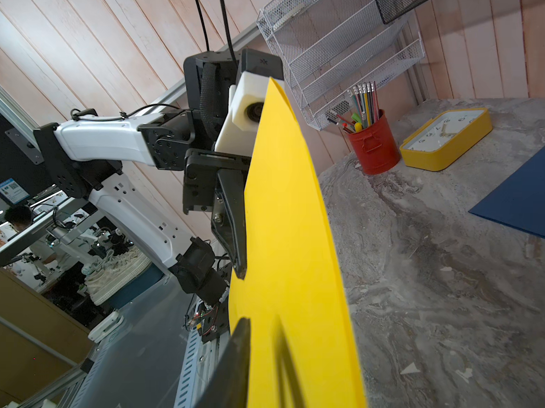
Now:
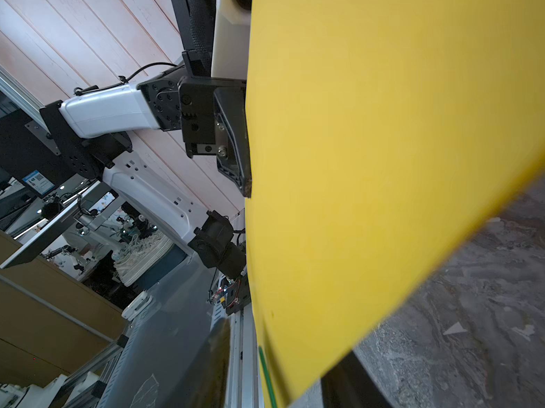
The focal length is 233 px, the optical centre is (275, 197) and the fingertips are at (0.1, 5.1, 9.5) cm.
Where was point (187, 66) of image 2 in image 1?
[190, 123]
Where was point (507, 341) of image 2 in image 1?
[450, 383]
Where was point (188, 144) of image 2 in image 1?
[186, 205]
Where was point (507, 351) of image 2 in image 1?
[450, 392]
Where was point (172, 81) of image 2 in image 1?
[173, 131]
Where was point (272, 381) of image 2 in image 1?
out of view
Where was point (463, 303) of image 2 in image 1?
[418, 345]
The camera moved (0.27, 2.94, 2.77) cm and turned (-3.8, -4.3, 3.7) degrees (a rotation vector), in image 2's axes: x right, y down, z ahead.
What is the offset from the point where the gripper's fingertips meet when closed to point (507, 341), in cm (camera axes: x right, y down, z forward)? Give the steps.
In image 1: (450, 383)
Lens distortion: small
Without the rotation = (450, 383) rotated by (3.8, 4.3, -3.7) degrees = (481, 357)
Disparity in x = 481 - 507 = -26 px
Pixels from centre = 481 - 275 = 206 px
Depth = (focal length * move right - pixels from centre * move ahead) / disparity = (233 * 0.27 - 206 * 2.77) / (-26) = (62.91 - 570.62) / (-26) = -507.71 / (-26) = 19.5 cm
Right of the camera ~ 19.4 cm
Down from the camera ~ 11.3 cm
Offset = (right, down, depth) - fingertips = (19.4, 11.3, 19.5) - (0.1, 5.1, 9.5) = (19.3, 6.2, 10.0) cm
Would closing now pinch that exact spot? no
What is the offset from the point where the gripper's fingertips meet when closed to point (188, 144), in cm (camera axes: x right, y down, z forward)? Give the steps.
In image 1: (186, 205)
Lens distortion: small, but non-square pixels can throw off triangulation
Estimated depth ~ 20.8 cm
Right of the camera ~ -7.8 cm
Down from the camera ~ -4.5 cm
Offset = (right, down, depth) - fingertips = (-7.8, -4.5, 20.8) - (0.1, 5.1, 9.5) = (-7.9, -9.6, 11.3) cm
Would closing now pinch that exact spot? no
